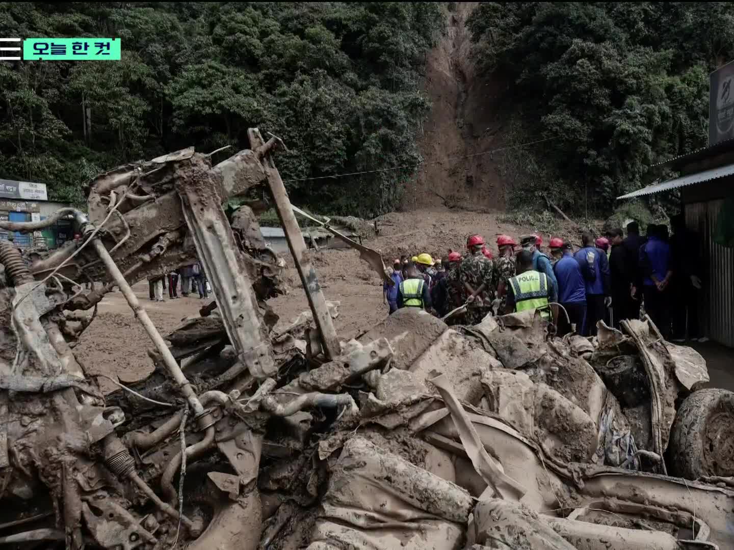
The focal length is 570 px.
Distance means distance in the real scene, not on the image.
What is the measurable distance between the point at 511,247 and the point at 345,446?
5261 mm

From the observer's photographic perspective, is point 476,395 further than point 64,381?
Yes

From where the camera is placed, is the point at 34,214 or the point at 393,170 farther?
the point at 393,170

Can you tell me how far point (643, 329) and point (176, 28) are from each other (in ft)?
108

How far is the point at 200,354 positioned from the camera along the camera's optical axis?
15.1ft

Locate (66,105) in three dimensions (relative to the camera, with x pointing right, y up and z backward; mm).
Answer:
(-14614, 8321, -29314)

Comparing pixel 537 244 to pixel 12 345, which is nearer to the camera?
pixel 12 345

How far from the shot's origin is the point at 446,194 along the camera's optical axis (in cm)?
3263

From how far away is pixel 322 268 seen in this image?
2014cm

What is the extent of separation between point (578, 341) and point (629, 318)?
166 inches

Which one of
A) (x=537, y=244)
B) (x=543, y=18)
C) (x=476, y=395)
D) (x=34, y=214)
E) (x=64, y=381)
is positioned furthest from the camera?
(x=543, y=18)

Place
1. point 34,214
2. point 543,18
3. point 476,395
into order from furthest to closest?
point 543,18 > point 34,214 > point 476,395

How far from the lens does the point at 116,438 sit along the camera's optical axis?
3.23m

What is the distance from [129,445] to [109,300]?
14136 mm

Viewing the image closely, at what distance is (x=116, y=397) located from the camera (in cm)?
431

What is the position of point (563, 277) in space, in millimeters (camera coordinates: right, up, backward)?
(2646, -30, -7486)

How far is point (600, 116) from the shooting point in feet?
86.9

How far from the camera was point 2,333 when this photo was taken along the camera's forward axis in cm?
342

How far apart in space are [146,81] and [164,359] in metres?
29.6

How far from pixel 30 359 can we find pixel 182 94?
92.7ft

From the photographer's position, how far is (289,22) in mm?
32746

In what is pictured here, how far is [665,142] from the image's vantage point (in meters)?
27.0

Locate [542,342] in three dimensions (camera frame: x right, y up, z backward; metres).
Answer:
(1.48, -0.57, -4.71)
